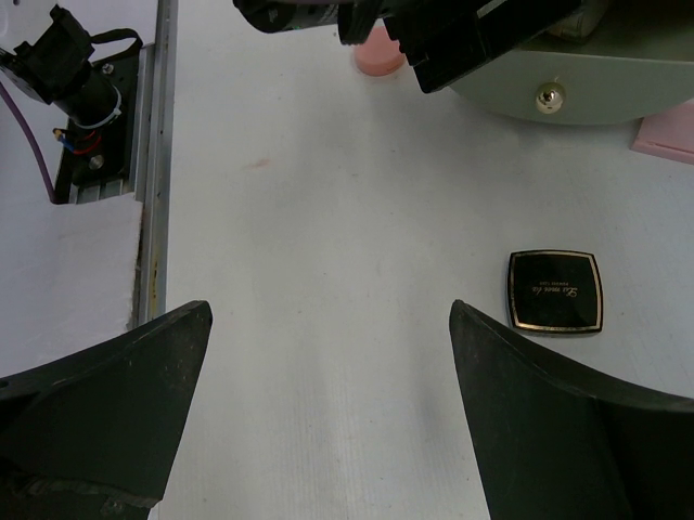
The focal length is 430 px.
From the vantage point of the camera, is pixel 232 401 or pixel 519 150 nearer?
pixel 232 401

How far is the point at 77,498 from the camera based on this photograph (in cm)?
7.9

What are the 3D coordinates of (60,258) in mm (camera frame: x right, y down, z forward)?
(-315, -9, 461)

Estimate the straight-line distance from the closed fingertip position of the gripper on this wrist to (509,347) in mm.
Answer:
65

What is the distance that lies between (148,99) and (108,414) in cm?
54.3

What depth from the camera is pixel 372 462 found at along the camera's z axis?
32.2cm

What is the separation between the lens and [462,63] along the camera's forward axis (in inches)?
9.32

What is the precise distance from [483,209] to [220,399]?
0.28m

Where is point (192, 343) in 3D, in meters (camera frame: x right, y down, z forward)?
(-0.050, 0.025, 0.135)

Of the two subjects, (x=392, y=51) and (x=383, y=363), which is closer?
(x=383, y=363)

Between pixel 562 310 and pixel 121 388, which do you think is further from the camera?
pixel 562 310

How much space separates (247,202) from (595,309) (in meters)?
0.33

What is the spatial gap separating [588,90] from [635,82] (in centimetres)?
3.0

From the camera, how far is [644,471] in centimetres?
5.7

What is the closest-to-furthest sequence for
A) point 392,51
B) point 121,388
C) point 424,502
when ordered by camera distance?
point 121,388 → point 424,502 → point 392,51

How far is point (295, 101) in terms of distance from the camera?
47.1cm

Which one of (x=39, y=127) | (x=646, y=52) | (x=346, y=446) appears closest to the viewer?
(x=346, y=446)

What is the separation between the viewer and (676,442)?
50 mm

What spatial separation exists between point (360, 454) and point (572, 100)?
0.33 metres

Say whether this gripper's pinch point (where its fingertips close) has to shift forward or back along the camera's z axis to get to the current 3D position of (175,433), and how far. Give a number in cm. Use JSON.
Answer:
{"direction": "back", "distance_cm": 2.7}

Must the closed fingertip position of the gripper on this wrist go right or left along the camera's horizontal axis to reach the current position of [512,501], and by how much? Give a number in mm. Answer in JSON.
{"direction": "right", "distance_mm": 45}

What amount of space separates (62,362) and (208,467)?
0.30 m

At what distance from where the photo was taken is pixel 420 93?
43.8 centimetres

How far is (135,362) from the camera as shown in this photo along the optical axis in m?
0.10

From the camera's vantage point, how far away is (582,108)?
34.0 centimetres

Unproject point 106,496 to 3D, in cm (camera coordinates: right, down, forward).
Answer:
(-5.0, 4.8, 8.7)

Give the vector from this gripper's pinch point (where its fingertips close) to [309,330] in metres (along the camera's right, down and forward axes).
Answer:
(-0.027, 0.040, 0.221)
